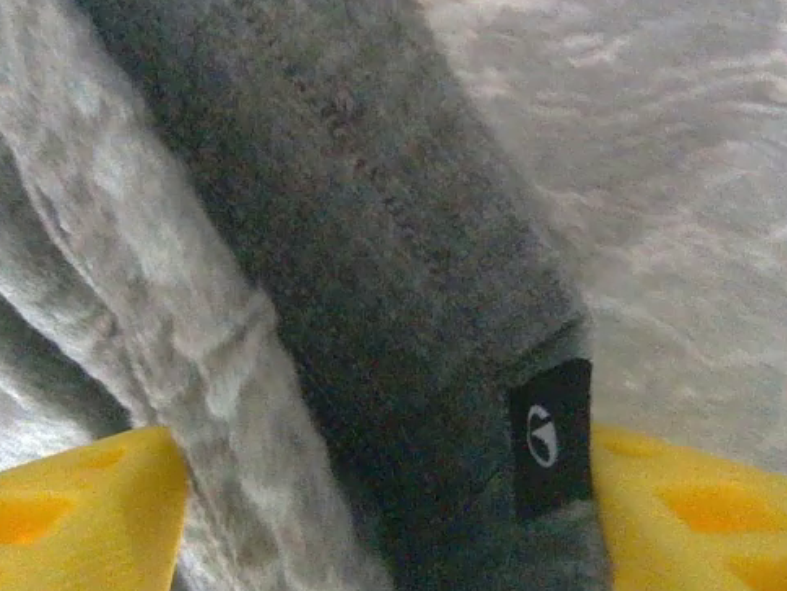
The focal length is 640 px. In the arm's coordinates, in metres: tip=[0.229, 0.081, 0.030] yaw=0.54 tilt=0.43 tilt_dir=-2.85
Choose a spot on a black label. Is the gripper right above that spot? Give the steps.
Black label: pixel (548, 415)
Spot straight below the gripper: (390, 407)
Gap right in the picture ≈ 0.026 m
Gap up in the picture ≈ 0.006 m
Picture right, in the arm's axes = (cos(yaw), sin(yaw)) = (cos(0.54), sin(0.54)) = (0.858, 0.514)
Picture up, in the arm's axes = (-sin(yaw), cos(yaw)) = (-0.514, 0.858)
Move = gap right × picture right + gap up × picture up = 0.026 × (0.858, 0.514) + 0.006 × (-0.514, 0.858) = (0.019, 0.019) m
New position = tip + move = (0.229, 0.081) + (0.019, 0.019) = (0.248, 0.100) m
Distance to move = √(0.019² + 0.019²) = 0.027 m
Lined up (within 0.02 m)? 0.027 ≥ 0.02, so no
